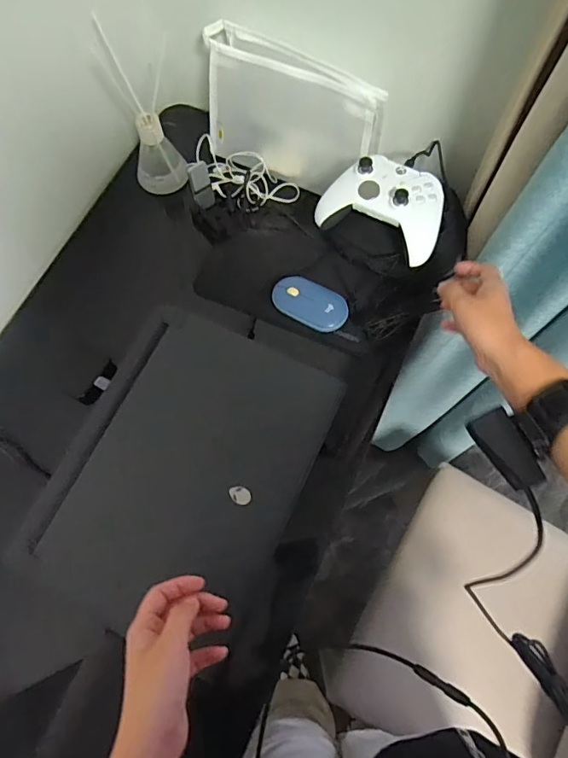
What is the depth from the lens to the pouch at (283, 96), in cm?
67.0
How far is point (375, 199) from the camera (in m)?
0.564
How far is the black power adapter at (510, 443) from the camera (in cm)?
40.4
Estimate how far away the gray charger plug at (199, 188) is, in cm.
66.6
